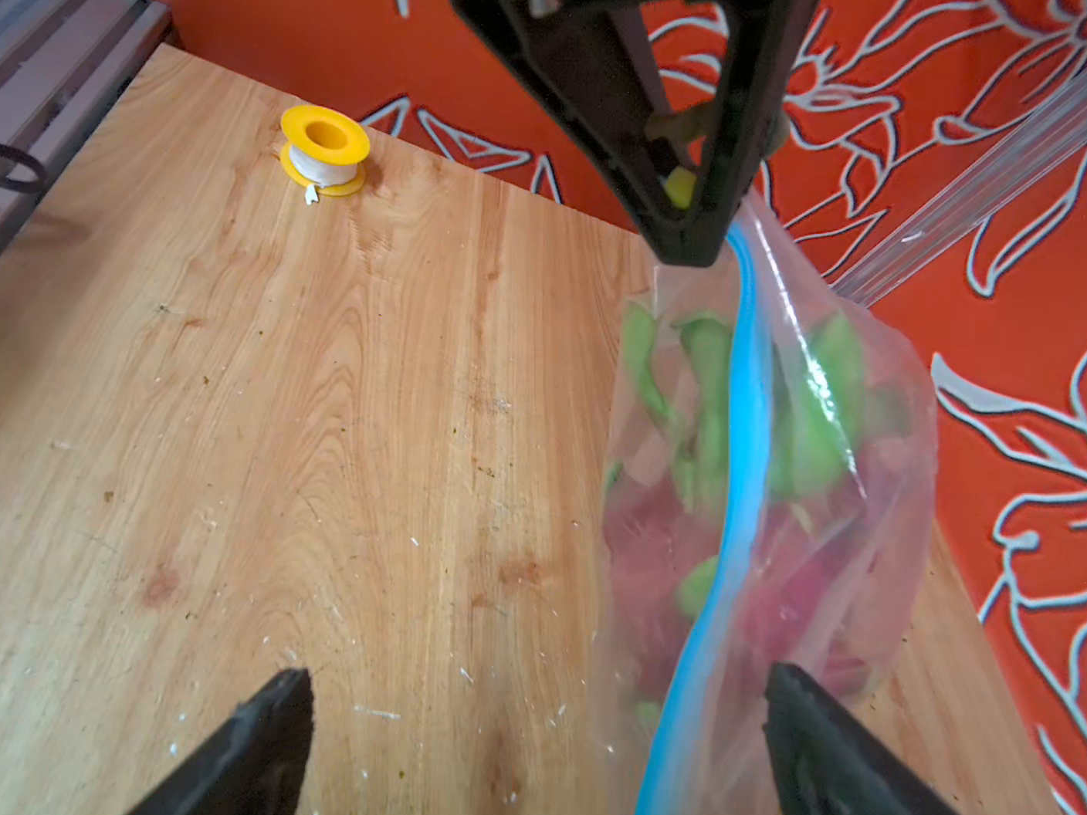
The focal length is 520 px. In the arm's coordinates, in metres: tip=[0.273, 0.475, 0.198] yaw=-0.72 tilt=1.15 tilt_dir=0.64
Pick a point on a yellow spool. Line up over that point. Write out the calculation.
Yellow spool: at (326, 147)
Going straight down, the gripper lands at: (369, 765)
Gap right in the picture ≈ -0.106 m
Gap up in the picture ≈ 0.350 m
Picture right, in the arm's axes = (cos(yaw), sin(yaw)) = (cos(-0.72), sin(-0.72)) = (0.752, -0.659)
Picture up, in the arm's axes = (-sin(yaw), cos(yaw)) = (0.659, 0.752)
Move = gap right · picture right + gap up · picture up = -0.106 · (0.752, -0.659) + 0.350 · (0.659, 0.752) = (0.151, 0.333) m
Target = tip + move = (0.273, 0.475) + (0.151, 0.333) = (0.424, 0.808) m
Distance to move = √(0.151² + 0.333²) = 0.366 m
Lined up to begin with (within 0.02 m)? 0.366 ≥ 0.02, so no
